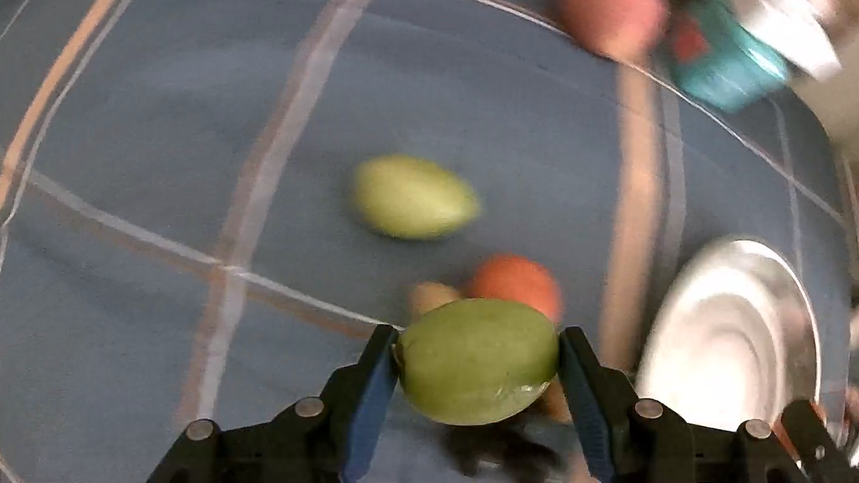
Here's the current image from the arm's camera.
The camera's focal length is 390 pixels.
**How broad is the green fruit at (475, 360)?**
46 mm.

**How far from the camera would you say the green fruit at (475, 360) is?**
100 mm.

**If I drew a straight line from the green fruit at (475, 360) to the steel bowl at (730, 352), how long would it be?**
238 mm.

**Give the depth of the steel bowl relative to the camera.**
231 mm.

